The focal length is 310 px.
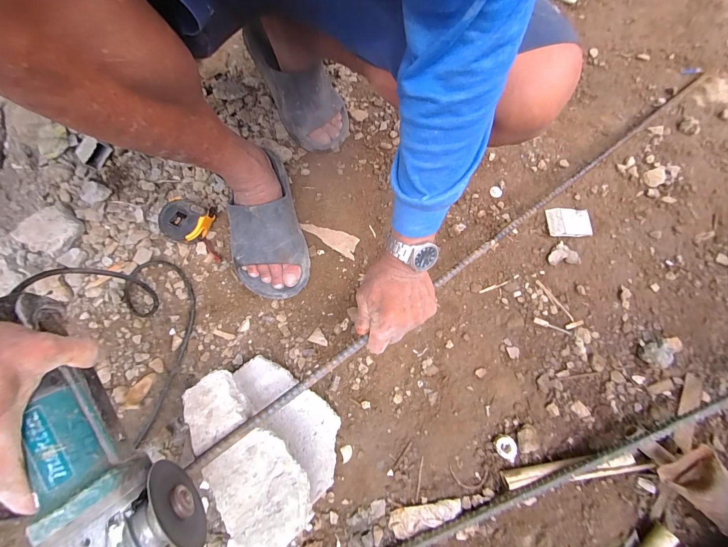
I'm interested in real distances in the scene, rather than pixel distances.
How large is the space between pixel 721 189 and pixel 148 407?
105.5 centimetres

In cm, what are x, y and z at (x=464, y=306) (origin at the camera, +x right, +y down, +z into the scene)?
(16.1, 5.2, 49.4)

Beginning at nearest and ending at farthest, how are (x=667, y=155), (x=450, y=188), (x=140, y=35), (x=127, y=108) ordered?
(x=140, y=35) → (x=127, y=108) → (x=450, y=188) → (x=667, y=155)

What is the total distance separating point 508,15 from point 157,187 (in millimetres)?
613

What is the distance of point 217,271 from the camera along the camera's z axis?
0.51m

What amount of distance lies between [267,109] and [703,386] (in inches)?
33.71

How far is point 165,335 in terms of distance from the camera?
487mm

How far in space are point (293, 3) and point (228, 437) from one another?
1.618 feet

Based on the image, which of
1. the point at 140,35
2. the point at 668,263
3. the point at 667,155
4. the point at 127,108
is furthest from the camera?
the point at 667,155

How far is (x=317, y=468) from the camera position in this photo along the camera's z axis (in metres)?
0.40

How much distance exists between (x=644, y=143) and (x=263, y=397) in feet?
2.71

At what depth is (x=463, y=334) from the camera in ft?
1.55

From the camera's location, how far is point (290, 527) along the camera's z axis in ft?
1.05

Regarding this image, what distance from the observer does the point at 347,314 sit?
1.609 ft

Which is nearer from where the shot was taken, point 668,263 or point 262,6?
point 262,6

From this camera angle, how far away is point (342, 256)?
52.4 centimetres

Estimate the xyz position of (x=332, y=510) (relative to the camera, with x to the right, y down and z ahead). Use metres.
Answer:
(-0.042, 0.309, 0.404)

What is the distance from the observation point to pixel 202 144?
1.104ft

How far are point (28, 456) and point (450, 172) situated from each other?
43.0cm

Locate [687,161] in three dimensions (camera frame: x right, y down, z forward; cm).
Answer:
(62.5, -21.6, 59.8)

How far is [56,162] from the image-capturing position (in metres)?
0.58

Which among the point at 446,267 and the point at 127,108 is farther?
the point at 446,267
